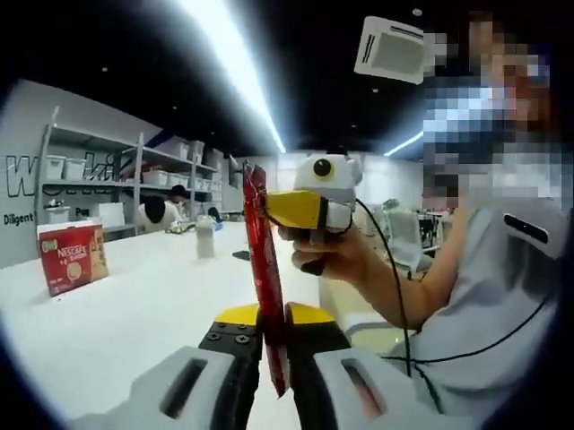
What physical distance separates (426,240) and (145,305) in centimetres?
407.9

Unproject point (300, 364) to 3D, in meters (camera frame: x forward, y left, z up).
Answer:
(0.052, -0.007, -0.052)

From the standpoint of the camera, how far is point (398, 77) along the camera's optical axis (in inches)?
56.72

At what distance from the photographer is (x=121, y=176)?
7.012 ft

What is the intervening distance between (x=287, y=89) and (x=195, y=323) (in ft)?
9.625

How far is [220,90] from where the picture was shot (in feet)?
7.389

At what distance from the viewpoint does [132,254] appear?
0.641 metres

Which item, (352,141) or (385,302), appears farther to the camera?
(352,141)

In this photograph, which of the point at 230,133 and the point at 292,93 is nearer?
the point at 292,93

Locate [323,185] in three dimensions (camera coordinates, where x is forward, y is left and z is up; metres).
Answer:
(0.218, -0.051, 0.037)

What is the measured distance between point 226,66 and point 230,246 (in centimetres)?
222.3

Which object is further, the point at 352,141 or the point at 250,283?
the point at 352,141

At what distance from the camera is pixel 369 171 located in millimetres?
4838

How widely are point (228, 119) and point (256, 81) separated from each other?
1.445 metres

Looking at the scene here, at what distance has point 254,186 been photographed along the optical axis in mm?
98

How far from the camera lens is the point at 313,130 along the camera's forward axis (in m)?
3.893

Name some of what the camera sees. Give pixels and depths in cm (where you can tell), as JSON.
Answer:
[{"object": "upright red coffee pouch", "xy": [266, 269], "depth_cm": 9.8}, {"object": "red box", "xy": [72, 258]}, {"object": "white table", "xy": [134, 305], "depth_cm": 29.4}]

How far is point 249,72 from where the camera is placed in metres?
1.773
